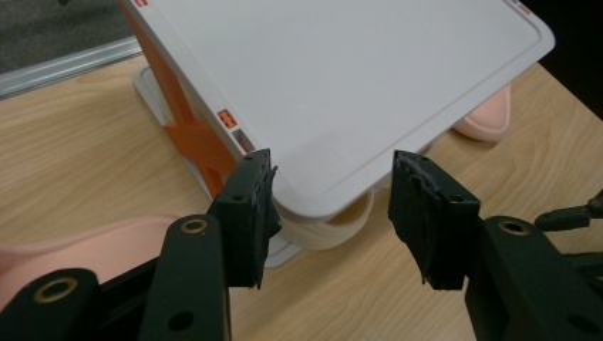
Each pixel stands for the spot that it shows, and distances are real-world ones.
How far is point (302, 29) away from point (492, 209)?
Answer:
approximately 12.5 inches
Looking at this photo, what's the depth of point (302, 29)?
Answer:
approximately 6.8 inches
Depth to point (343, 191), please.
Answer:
approximately 5.3 inches
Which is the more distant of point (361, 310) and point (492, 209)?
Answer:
point (492, 209)
